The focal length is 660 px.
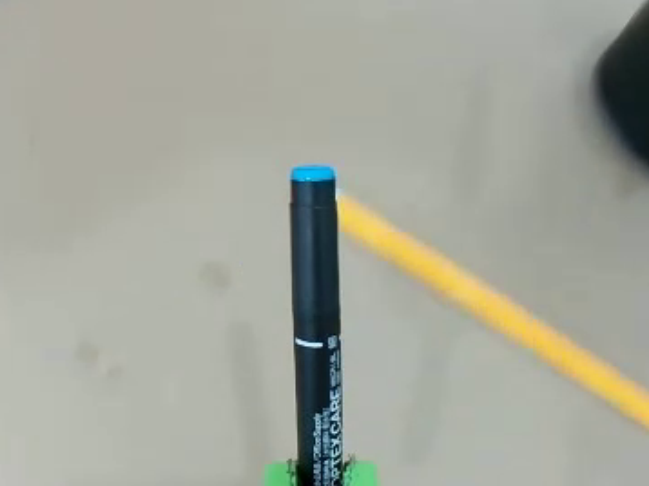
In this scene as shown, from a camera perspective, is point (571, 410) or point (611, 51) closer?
point (571, 410)

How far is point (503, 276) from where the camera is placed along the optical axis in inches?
10.28

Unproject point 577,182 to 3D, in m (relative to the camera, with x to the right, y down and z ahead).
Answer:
(0.111, -0.029, 0.275)

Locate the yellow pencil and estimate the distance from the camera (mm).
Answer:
(503, 311), 256 mm

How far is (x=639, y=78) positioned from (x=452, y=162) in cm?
9.0

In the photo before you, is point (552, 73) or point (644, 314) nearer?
point (644, 314)

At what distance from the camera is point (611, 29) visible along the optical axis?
30.0 centimetres

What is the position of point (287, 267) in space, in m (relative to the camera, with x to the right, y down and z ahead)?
(-0.015, 0.009, 0.258)

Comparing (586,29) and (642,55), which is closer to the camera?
(642,55)

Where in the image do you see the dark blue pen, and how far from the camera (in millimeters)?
[316, 374], 129 millimeters

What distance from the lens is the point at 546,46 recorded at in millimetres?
294

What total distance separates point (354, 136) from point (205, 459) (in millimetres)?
144

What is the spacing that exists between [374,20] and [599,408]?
0.643 ft

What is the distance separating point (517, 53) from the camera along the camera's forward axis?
11.48 inches

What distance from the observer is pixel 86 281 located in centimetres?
25.2

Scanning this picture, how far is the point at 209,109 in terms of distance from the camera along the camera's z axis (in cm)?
27.6

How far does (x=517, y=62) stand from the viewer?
290 millimetres

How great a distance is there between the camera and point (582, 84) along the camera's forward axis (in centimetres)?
28.9

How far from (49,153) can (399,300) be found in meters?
0.161
